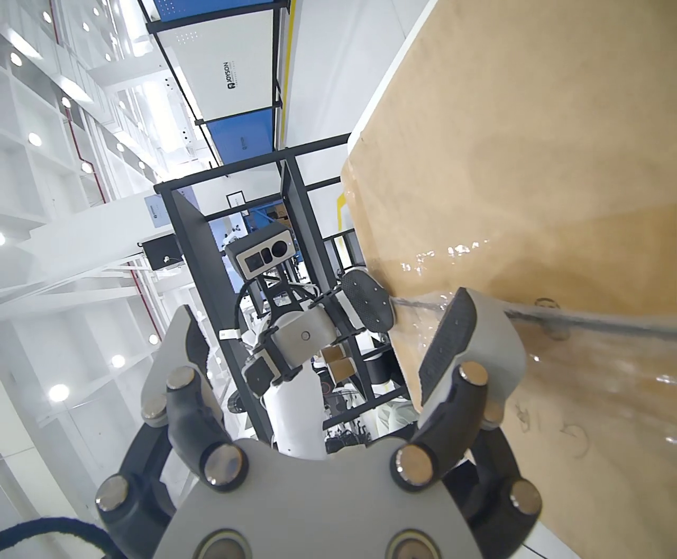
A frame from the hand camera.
the surface at (153, 433) compared to the surface at (393, 183), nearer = surface at (153, 433)
the surface at (445, 372) compared to the surface at (70, 225), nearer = surface at (445, 372)
sensor-to-surface at (576, 469) distance (millimetres) = 88
the surface at (460, 41) depth from viewpoint (millimetres) = 74
true distance the surface at (504, 360) to the surface at (576, 469) (millimetres) = 64
the surface at (504, 360) depth (millimetres) = 74
direct distance the surface at (445, 372)–the surface at (153, 433) (millimetres) = 90
